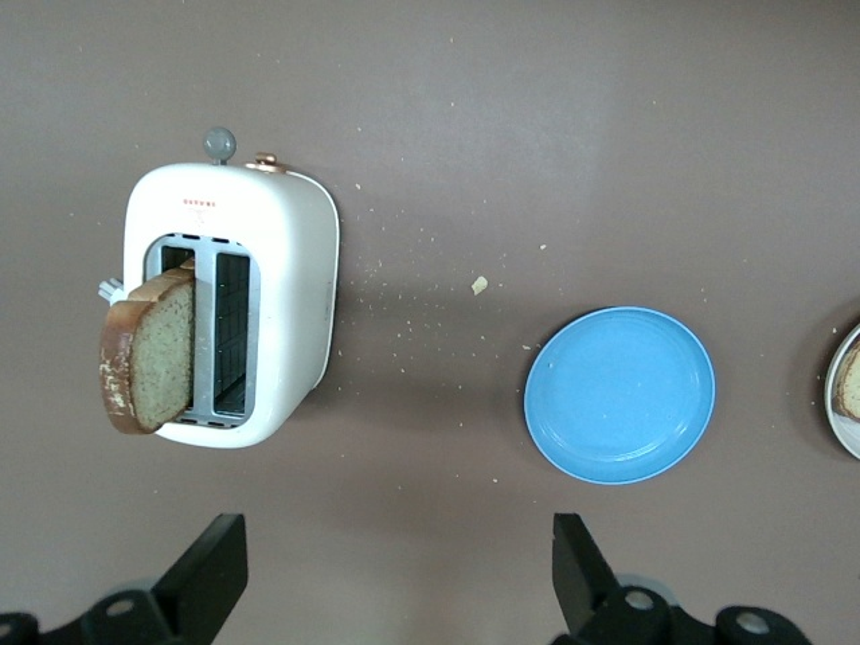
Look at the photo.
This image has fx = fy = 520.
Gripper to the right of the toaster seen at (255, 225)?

yes

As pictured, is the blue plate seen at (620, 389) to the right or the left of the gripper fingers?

right

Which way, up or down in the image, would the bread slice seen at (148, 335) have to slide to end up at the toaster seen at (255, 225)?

up

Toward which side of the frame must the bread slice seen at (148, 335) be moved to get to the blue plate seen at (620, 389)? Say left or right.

right

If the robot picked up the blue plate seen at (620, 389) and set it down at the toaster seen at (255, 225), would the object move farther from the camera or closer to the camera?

closer

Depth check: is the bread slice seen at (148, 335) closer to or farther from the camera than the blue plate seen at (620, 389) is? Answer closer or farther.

closer

